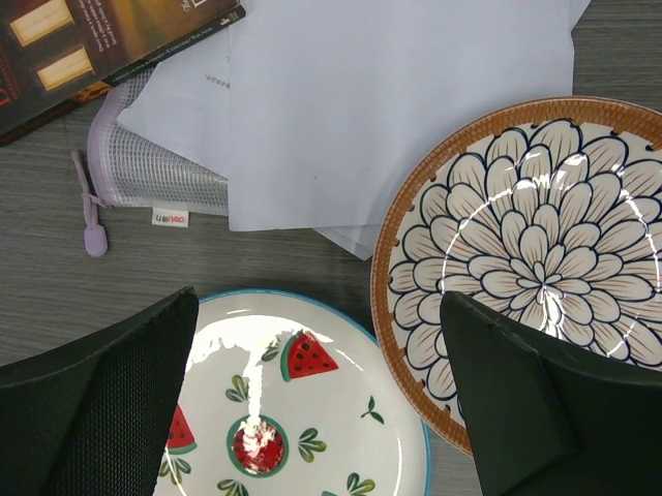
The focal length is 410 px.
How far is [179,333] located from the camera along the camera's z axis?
13.1 cm

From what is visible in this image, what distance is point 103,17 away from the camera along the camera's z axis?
253mm

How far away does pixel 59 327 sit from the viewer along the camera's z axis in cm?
28.1

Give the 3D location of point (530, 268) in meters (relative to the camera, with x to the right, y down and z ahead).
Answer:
(0.117, 0.011, 0.239)

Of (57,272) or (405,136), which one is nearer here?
(405,136)

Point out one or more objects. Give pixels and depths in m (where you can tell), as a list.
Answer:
- mesh pouch (155,181)
- fruit plate (300,403): 0.257 m
- petal plate (538,278): 0.239 m

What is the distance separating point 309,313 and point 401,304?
0.06 metres

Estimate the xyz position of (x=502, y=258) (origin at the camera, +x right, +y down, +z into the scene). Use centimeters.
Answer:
(10.1, 0.5, 24.1)

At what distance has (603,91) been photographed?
24.2cm

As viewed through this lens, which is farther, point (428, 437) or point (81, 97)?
point (81, 97)

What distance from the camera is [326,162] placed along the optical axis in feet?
0.80

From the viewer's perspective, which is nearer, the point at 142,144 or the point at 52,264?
the point at 142,144

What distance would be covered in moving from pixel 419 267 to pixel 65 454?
7.71 inches

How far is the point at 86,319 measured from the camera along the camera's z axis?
0.28 m

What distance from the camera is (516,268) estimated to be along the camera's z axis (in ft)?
0.79

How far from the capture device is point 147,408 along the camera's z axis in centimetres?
10.7

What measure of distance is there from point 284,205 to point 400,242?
0.233ft

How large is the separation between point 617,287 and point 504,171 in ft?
0.31
